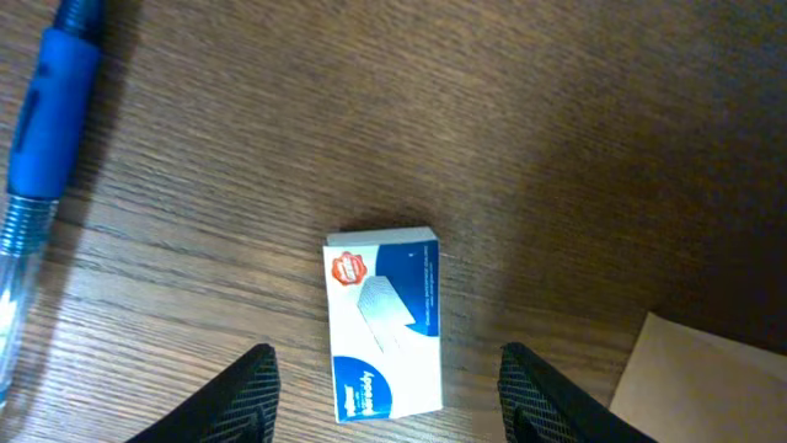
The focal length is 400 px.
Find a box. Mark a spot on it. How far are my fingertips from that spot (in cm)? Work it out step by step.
Where the fingertips would meet: at (389, 364), depth ≈ 9.5 cm
Box: at (381, 262), depth ≈ 10.5 cm
Ahead = object depth − fingertip depth = 10.5 − 9.5 = 1.0 cm
Right of the fingertips ≈ -0.2 cm
Down from the fingertips ≈ -2.3 cm
Straight-line distance = √(ahead² + right² + down²) = √(1.0² + (-0.2)² + (-2.3)²) = 2.5 cm
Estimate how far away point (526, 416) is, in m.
0.079
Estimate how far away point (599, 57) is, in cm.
12.1
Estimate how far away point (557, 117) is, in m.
0.122
